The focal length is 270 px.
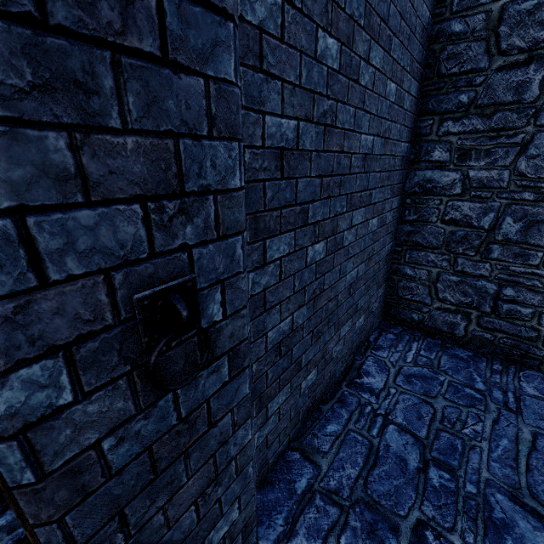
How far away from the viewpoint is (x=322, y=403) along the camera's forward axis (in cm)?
355

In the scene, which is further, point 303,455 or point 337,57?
point 303,455

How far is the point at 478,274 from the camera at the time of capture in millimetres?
4199

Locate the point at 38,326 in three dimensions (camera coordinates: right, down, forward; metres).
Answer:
(-0.60, 0.14, 0.70)

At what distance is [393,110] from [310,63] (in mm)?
1910

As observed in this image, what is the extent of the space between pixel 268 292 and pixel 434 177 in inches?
145

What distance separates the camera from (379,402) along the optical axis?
11.7 feet

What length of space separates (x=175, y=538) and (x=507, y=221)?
4.93m

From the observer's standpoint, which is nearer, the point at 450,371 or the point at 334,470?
the point at 334,470

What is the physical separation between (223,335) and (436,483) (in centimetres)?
290

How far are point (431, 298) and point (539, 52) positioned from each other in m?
3.42

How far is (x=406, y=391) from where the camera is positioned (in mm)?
3736

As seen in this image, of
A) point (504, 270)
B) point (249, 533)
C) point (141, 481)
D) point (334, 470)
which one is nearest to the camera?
point (141, 481)

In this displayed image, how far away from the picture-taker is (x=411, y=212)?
451 centimetres

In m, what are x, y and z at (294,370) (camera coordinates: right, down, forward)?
(0.22, 0.97, 2.68)

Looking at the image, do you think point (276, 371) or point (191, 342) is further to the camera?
point (276, 371)

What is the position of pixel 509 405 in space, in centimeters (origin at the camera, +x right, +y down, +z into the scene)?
(306, 173, 351)

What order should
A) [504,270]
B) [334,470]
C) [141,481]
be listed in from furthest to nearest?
1. [504,270]
2. [334,470]
3. [141,481]

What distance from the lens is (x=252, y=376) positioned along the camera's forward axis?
6.91 feet

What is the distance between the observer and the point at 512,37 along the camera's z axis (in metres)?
3.28

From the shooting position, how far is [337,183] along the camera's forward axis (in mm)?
2510

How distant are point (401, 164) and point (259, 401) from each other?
3.75 m

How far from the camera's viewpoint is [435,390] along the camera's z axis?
148 inches
